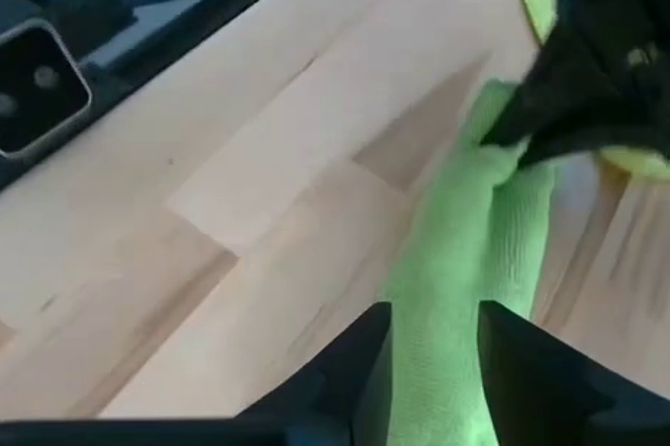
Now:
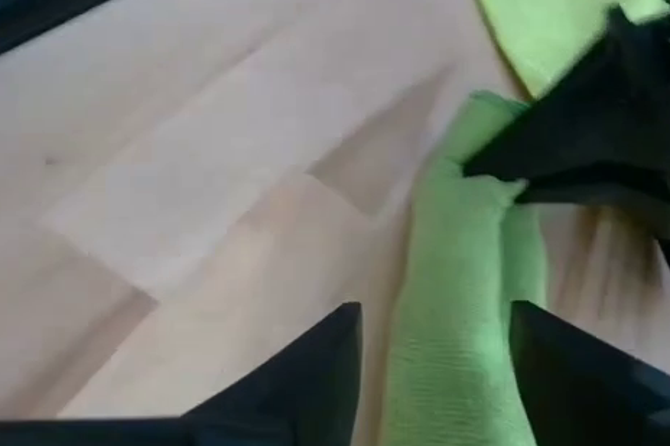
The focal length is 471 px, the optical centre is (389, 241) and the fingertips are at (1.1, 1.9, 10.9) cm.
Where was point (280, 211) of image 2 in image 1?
[327, 192]
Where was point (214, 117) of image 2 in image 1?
[280, 119]
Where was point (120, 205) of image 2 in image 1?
[215, 190]
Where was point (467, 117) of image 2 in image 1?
[479, 104]
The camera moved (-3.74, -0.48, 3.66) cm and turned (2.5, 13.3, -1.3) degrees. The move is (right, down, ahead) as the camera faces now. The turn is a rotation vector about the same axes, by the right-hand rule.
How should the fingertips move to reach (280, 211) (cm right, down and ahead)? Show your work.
Same point in image 1: (327, 192)
Lens distortion: small
Without the rotation = (327, 192) rotated by (-2.5, -13.3, 1.3) degrees = (212, 208)
Disparity in x = 212 - 280 = -68 px
Pixels from centre = 212 - 389 = -177 px
Depth = (focal length · move right - pixels from centre · move ahead) / disparity = (471 · (-3.74) - (-177) · 3.66) / (-68) = (-1761.54 - (-647.82)) / (-68) = -1113.72 / (-68) = 16.4 cm
Right of the camera = (x - centre x) · depth / focal length = (280 - 389) · 16.4 / 471 = -3.8 cm
Down from the camera = (y - centre y) · depth / focal length = (211 - 241) · 16.4 / 471 = -1.0 cm
Offset = (right, down, depth) - fingertips = (-3.8, -1.0, 16.4) - (1.1, 1.9, 10.9) = (-4.9, -2.9, 5.5) cm
Would the fingertips close on that exact spot? no
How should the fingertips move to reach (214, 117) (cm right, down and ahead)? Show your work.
Same point in image 1: (280, 119)
Lens distortion: small
Without the rotation = (280, 119) rotated by (-2.5, -13.3, 1.3) degrees = (161, 127)
Disparity in x = 161 - 214 = -53 px
Pixels from centre = 161 - 389 = -228 px
Depth = (focal length · move right - pixels from centre · move ahead) / disparity = (471 · (-3.74) - (-228) · 3.66) / (-53) = (-1761.54 - (-834.48)) / (-53) = -927.06 / (-53) = 17.5 cm
Right of the camera = (x - centre x) · depth / focal length = (214 - 389) · 17.5 / 471 = -6.5 cm
Down from the camera = (y - centre y) · depth / focal length = (117 - 241) · 17.5 / 471 = -4.6 cm
Offset = (right, down, depth) - fingertips = (-6.5, -4.6, 17.5) - (1.1, 1.9, 10.9) = (-7.6, -6.5, 6.6) cm
Would the fingertips close on that exact spot? no
